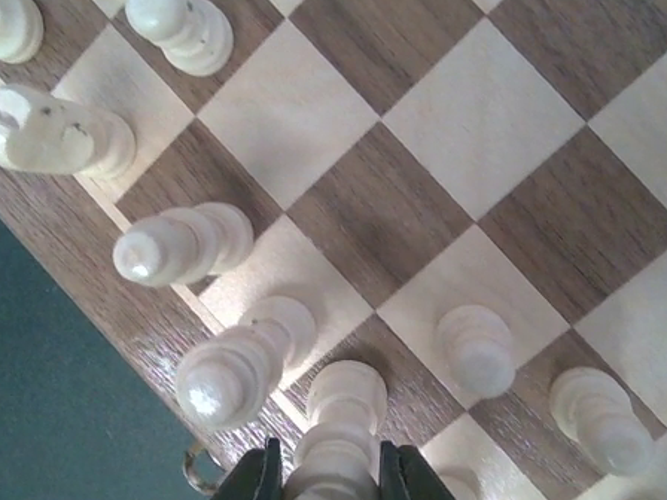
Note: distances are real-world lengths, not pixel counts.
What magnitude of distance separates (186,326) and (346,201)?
0.049 metres

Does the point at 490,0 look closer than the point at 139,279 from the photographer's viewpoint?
No

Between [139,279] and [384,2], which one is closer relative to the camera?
[139,279]

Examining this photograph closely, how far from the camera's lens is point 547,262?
0.412ft

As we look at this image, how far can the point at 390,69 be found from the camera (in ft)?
0.417

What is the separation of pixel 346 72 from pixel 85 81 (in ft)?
0.205

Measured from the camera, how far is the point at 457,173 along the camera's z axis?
12.7cm

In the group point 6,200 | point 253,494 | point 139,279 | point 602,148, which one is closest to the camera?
point 253,494

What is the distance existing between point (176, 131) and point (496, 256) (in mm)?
78

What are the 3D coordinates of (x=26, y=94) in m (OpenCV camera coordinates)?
(-0.056, -0.028, 0.105)

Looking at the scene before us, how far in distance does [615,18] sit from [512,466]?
97 millimetres

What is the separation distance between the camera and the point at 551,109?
0.123 meters

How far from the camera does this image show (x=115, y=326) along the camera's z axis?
143 mm

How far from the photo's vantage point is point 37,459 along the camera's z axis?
177 millimetres

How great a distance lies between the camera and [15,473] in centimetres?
17.8

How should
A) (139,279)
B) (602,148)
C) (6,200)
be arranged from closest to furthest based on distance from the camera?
(139,279), (602,148), (6,200)

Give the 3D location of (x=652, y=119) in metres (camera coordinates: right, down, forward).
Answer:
(0.064, -0.026, 0.120)

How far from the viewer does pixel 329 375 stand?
0.129 meters

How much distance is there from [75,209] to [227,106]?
0.046m

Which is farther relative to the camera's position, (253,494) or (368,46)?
(368,46)

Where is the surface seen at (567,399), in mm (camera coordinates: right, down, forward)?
(48, 31, 120)

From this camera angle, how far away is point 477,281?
128 millimetres

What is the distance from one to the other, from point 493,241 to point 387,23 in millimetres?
52
